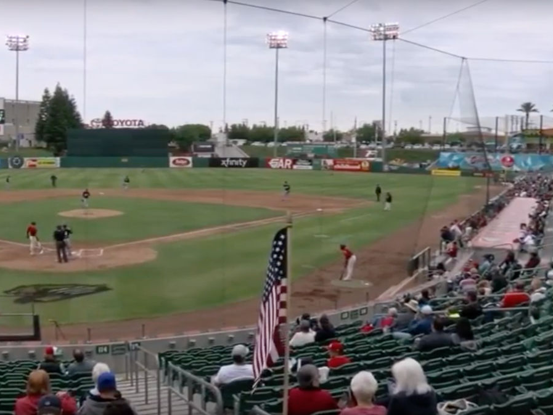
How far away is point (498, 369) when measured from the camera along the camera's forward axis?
23.9 ft

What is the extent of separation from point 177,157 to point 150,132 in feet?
35.3

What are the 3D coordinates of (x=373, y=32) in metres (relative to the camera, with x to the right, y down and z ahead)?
(3.42, -6.15, 26.09)

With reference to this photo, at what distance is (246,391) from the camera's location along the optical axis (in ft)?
23.9

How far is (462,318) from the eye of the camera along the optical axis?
28.9ft

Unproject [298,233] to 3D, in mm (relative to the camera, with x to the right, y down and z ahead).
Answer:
(843, 986, 28191)

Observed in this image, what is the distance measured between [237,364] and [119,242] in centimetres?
1881

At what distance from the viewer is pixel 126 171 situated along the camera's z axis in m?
41.7

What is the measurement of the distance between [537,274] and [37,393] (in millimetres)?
14005

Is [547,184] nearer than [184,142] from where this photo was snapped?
No

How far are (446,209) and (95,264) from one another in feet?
72.1

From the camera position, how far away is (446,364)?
775cm

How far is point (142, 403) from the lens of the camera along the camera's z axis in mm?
9425

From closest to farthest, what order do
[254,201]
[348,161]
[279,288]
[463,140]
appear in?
[279,288]
[463,140]
[254,201]
[348,161]

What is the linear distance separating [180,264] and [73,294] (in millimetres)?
4227

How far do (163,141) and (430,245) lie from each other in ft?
35.4

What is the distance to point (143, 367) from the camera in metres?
10.7

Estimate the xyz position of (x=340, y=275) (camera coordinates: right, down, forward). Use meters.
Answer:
(1.92, 2.05, 22.19)

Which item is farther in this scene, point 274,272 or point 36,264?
point 36,264

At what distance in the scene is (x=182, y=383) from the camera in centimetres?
899

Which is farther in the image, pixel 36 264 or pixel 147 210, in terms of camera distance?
pixel 147 210

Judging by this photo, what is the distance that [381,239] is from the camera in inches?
1131

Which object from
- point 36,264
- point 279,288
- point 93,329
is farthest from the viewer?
point 36,264
